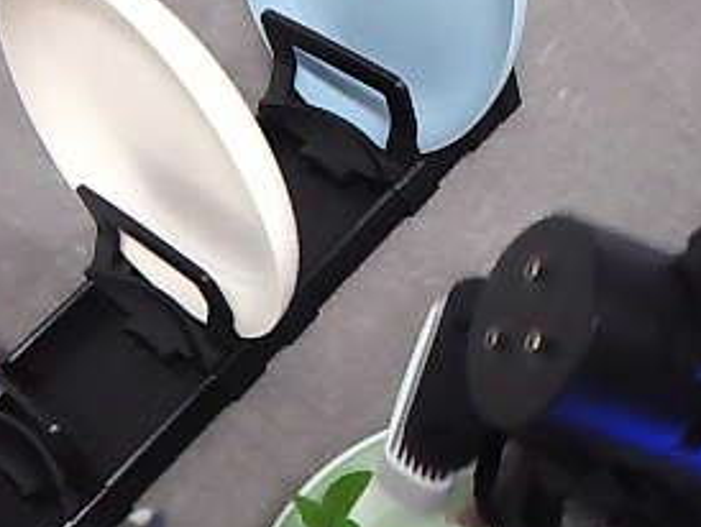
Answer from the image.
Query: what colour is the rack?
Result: Black
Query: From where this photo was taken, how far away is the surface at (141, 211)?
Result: 60.6 cm
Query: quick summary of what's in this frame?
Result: A cream plate and a light blue plate stand in a black rack on a grey surface, with part of the gripper and a pale green dish with a leaf design at the bottom.
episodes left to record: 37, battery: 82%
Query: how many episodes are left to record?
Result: There are 37 episodes left to record.
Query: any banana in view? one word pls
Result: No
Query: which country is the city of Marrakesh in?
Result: Marrakesh is in Morocco.
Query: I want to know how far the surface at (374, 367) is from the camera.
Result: 58.2 cm
